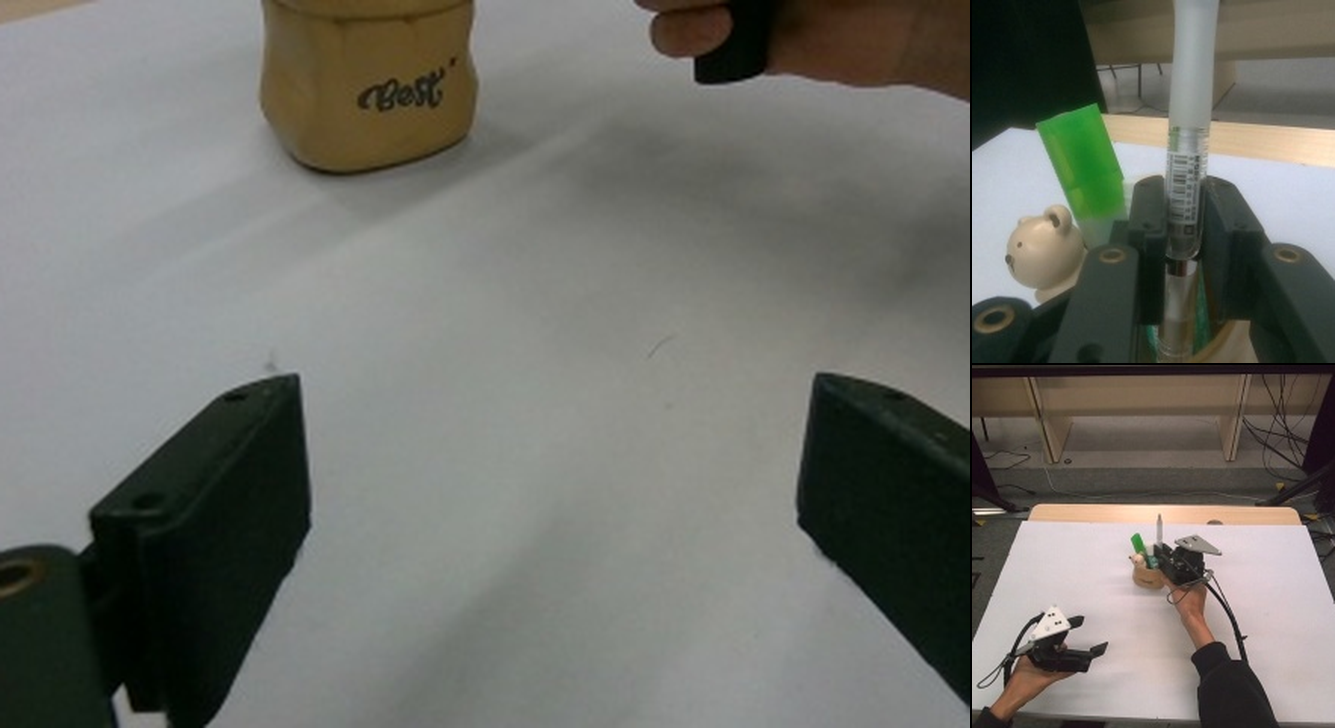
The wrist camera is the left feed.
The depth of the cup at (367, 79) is 22.5 cm.
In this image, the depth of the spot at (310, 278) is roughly 21.8 cm.
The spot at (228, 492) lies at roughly 7.2 cm from the camera.
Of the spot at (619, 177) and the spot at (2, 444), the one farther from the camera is the spot at (619, 177).
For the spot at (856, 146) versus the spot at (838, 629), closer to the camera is the spot at (838, 629).
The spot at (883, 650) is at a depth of 14.8 cm.
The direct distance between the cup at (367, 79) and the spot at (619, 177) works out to 10.6 cm.
